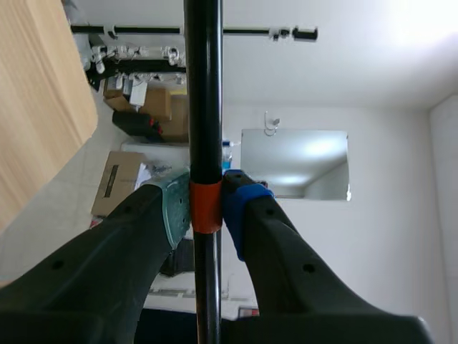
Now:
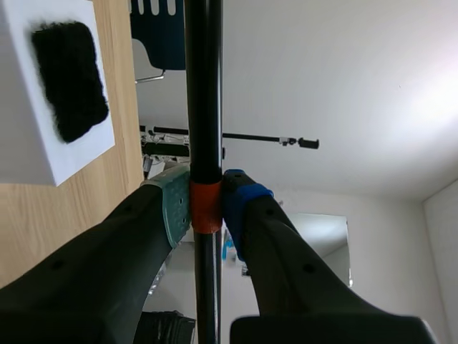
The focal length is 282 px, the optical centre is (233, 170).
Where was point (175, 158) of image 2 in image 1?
[157, 76]
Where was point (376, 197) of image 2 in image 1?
[379, 109]
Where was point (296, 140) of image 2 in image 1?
[289, 32]
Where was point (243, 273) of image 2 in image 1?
hidden
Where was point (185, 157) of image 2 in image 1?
[169, 73]
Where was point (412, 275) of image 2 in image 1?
[410, 186]
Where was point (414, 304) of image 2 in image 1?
[410, 213]
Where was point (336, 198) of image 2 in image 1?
[336, 112]
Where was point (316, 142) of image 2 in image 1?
[314, 32]
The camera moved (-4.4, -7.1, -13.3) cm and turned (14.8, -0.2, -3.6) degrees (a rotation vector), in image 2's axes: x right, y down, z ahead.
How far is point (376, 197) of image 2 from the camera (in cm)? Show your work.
In image 1: (379, 109)
Lens distortion: small
With the camera's turn undone = (379, 109) rotated by (-14.8, 0.2, 3.6) degrees = (379, 192)
Shift in y = 192 − 197 = -5 px, too small to triangulate
Depth by eye ≈ 268.0 cm
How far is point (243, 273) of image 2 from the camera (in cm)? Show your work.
In image 1: hidden, so can't triangulate
Depth by eye ≈ 246.8 cm
